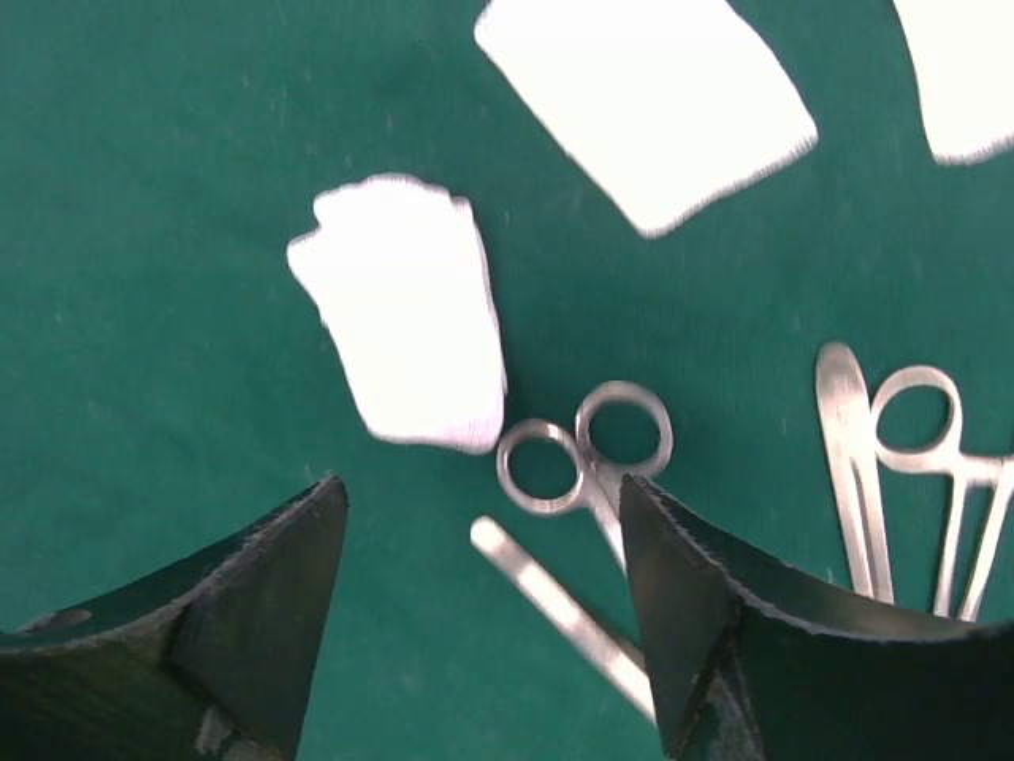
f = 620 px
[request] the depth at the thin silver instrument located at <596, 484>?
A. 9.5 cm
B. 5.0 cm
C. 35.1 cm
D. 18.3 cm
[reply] D
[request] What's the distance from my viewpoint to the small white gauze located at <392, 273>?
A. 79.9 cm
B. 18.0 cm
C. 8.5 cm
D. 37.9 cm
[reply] B
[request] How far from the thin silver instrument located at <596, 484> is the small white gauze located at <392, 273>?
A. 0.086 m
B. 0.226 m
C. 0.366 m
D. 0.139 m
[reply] A
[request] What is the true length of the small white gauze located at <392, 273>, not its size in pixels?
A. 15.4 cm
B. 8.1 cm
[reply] B
